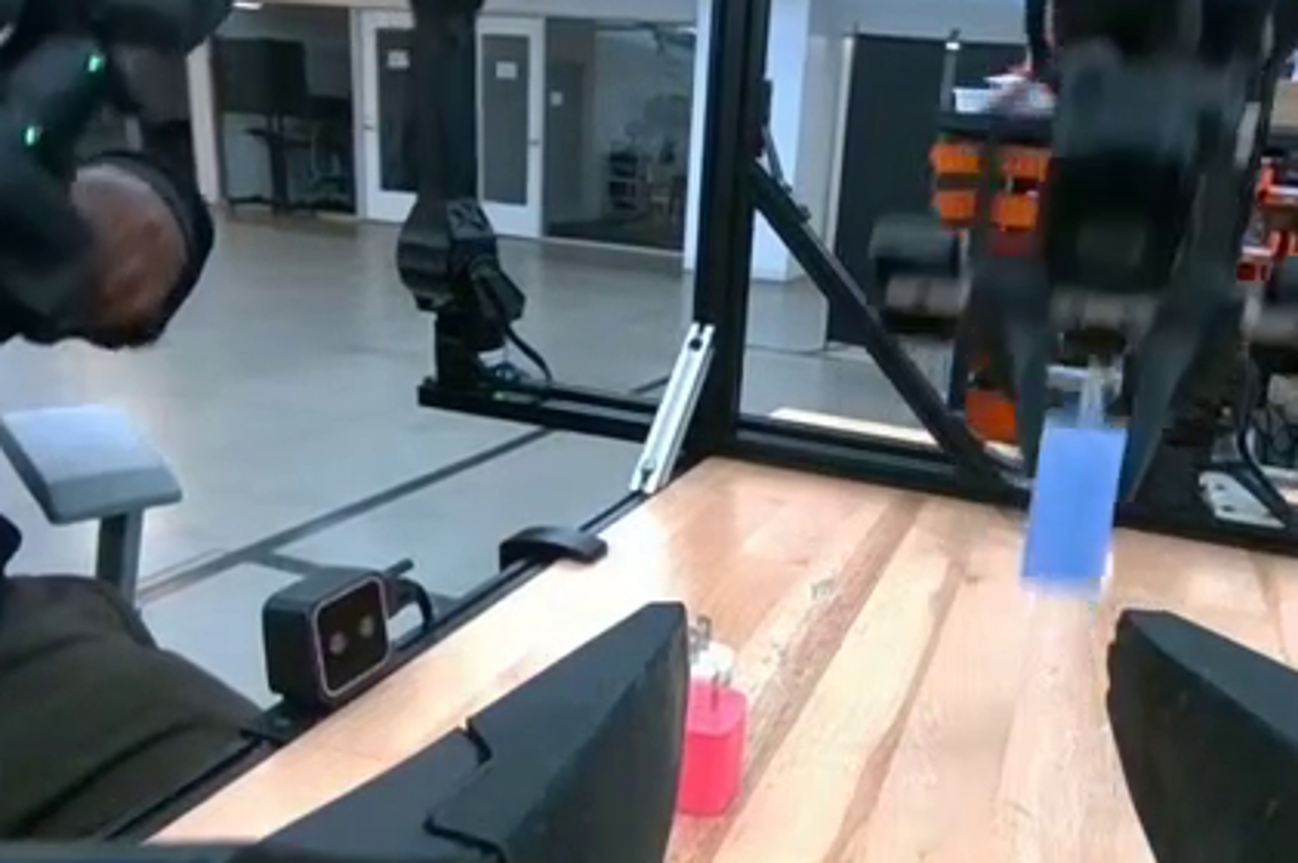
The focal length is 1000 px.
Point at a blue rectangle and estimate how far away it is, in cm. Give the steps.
Location: (1077, 485)
Endpoints: (1060, 588), (1085, 430)
Size in the image = √((1085 − 1060)² + (588 − 430)²) = 160 px
True size ≈ 5.4 cm
Depth = focal length × true size / size in the image = 1000 × 5.4 / 160 = 33.8 cm
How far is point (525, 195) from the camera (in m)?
4.925
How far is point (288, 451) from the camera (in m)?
2.863
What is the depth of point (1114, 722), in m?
0.104
